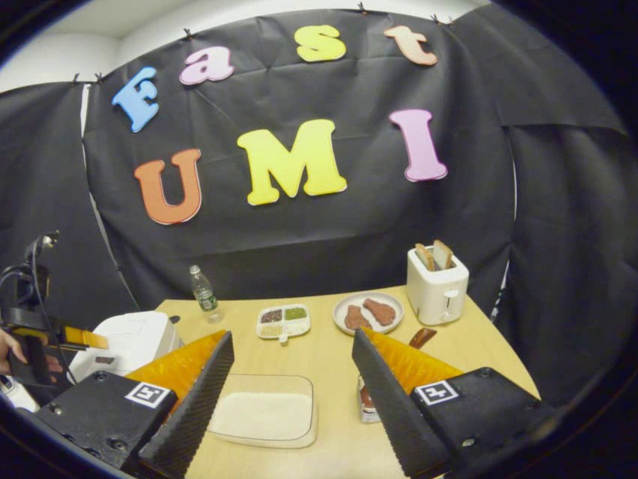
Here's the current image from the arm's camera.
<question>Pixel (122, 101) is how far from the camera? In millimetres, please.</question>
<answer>630 millimetres from the camera.</answer>
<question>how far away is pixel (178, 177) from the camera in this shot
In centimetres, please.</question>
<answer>I'd say 81.1 centimetres.</answer>
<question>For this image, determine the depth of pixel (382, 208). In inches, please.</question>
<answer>The camera is 33.5 inches from pixel (382, 208).</answer>
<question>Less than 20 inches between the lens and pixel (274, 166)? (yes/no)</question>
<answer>No.</answer>
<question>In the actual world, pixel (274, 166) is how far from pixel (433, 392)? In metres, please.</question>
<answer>About 0.879 metres.</answer>
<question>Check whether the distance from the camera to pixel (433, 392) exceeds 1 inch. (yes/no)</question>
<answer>Yes.</answer>
